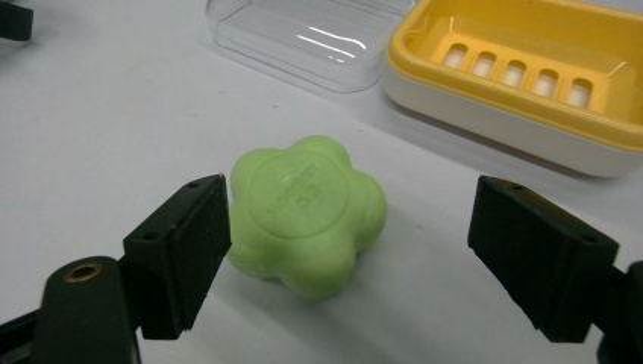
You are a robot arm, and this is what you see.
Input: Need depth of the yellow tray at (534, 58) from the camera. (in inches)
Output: 7.6
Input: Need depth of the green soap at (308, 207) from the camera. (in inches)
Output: 4.6
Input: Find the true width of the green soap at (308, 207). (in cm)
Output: 6.0
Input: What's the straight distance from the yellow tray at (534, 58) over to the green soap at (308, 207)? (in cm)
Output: 17.3
